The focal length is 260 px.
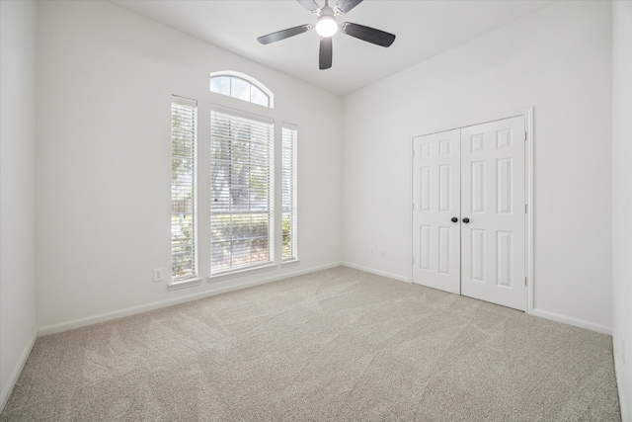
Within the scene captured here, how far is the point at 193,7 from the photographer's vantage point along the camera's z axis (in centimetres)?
268

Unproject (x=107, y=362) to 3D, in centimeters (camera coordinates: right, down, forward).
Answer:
(-155, 112, 196)

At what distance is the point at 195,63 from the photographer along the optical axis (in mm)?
3188

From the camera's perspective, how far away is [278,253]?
13.2 ft

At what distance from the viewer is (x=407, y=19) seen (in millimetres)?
2838

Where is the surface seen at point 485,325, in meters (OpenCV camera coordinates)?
(1.62, 1.10, 2.53)

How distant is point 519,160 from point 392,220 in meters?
1.77

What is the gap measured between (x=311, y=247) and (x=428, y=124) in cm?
258

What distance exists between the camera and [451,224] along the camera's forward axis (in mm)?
3449

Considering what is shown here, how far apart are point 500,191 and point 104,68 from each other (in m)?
4.37

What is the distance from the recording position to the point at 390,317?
2713 millimetres

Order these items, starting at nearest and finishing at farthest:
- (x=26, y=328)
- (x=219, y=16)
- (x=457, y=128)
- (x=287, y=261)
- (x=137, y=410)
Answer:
(x=137, y=410)
(x=26, y=328)
(x=219, y=16)
(x=457, y=128)
(x=287, y=261)

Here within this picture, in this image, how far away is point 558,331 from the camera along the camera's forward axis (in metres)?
2.40

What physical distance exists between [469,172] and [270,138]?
2736mm

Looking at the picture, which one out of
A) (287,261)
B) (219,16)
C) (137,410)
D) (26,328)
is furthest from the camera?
(287,261)

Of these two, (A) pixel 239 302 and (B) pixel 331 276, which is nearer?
(A) pixel 239 302

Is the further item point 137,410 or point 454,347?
point 454,347

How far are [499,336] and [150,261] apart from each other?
352 centimetres

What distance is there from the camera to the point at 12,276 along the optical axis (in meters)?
1.78

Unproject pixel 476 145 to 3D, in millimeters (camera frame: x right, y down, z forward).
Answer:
(1936, -786, 3184)

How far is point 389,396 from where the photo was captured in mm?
1613

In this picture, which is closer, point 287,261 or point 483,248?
point 483,248

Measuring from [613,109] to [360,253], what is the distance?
132 inches
